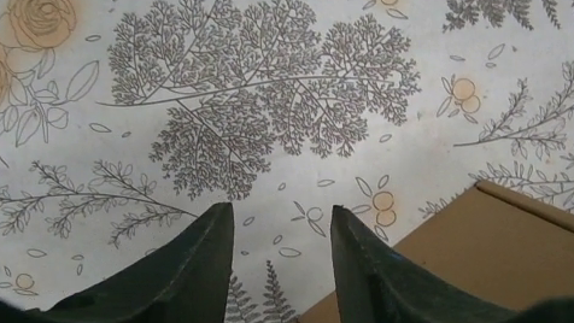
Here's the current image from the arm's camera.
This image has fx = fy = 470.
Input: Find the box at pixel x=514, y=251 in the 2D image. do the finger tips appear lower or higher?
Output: higher
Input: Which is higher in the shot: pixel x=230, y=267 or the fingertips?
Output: the fingertips
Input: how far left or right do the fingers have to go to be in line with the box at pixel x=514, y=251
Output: right 0.078 m
